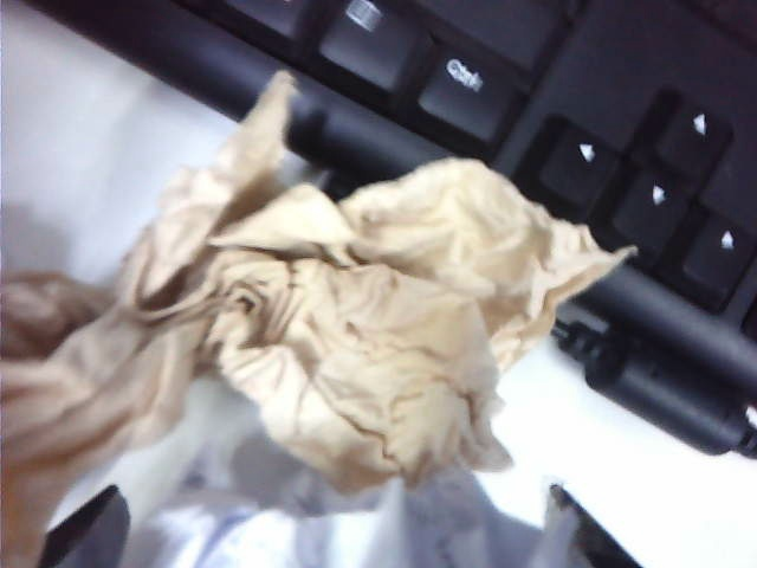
Vertical gripper aim correction toward the keyboard located at (613, 107) (wrist cam): up
the keyboard located at (613, 107) distance to camera: 12.0 centimeters
lateral correction for the keyboard located at (613, 107): right
